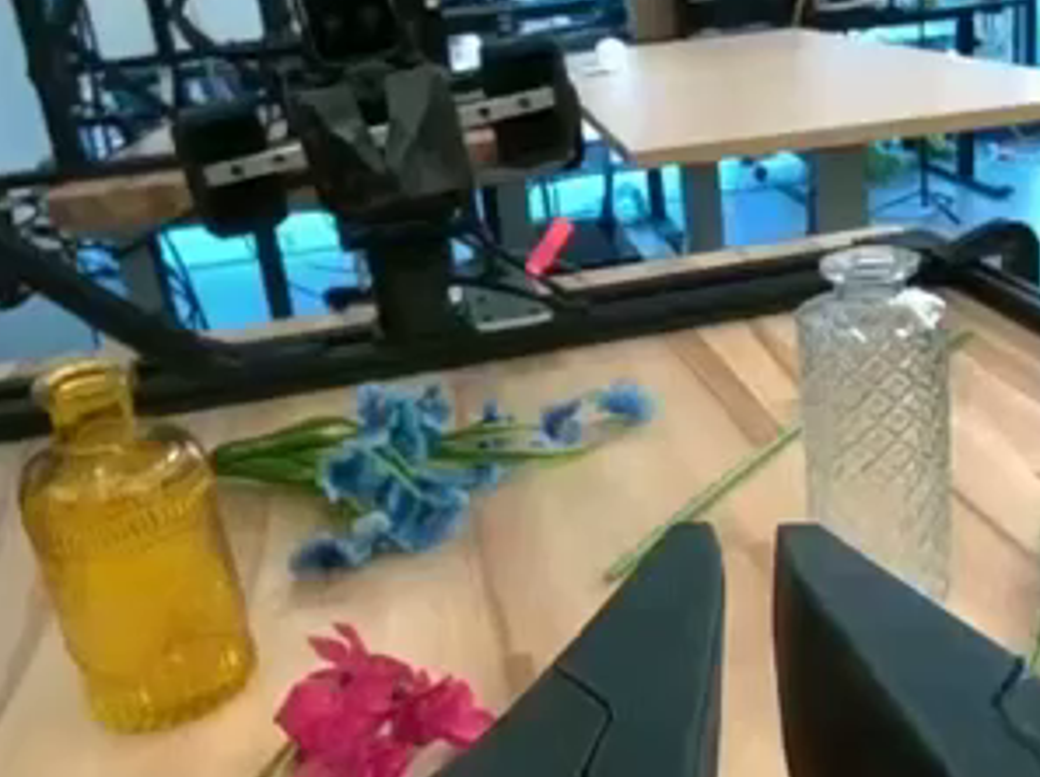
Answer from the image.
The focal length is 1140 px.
distance the yellow vase located at (117, 488) and the blue flower located at (621, 400)

0.311 metres

I need the length of the yellow vase located at (117, 488).

0.132 metres

depth from camera for the yellow vase located at (117, 488)

0.380 metres

